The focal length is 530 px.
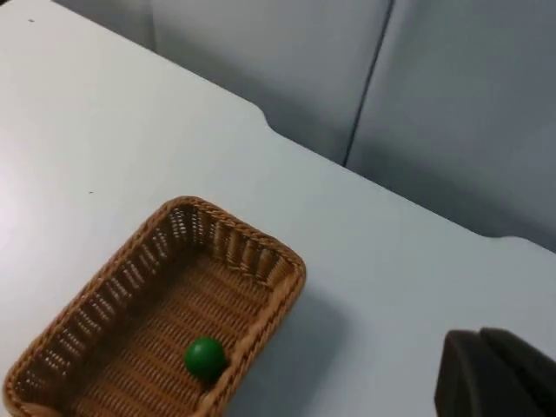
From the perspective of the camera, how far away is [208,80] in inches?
35.63

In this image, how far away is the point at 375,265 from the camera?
0.68 meters

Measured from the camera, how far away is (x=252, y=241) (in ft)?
1.97

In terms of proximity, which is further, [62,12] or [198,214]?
[62,12]

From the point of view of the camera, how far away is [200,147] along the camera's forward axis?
2.468 feet

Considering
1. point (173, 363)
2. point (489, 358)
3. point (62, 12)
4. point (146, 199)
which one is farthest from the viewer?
point (62, 12)

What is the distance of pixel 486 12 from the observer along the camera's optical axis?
56.8 cm

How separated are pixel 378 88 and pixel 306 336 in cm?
34.2

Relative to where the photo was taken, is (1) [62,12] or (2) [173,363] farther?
(1) [62,12]

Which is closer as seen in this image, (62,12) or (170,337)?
(170,337)

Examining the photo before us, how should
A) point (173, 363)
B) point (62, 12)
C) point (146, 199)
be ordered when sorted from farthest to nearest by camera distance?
point (62, 12)
point (146, 199)
point (173, 363)

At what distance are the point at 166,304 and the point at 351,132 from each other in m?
0.38

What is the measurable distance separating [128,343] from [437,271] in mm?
387

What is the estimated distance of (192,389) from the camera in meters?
0.56

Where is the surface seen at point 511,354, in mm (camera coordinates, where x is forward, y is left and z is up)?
(104, -46, -26)

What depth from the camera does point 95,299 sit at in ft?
1.84

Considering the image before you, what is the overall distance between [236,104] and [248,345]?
0.41m

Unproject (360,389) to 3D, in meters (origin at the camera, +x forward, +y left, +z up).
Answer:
(0.589, -0.093, -0.184)

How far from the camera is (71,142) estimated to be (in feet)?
2.41

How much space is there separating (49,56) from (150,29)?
6.90 inches

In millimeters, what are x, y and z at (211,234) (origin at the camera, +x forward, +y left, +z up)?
(634, 79, -13)

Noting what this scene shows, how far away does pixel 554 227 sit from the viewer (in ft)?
2.36

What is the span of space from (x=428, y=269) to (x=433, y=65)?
25.3cm
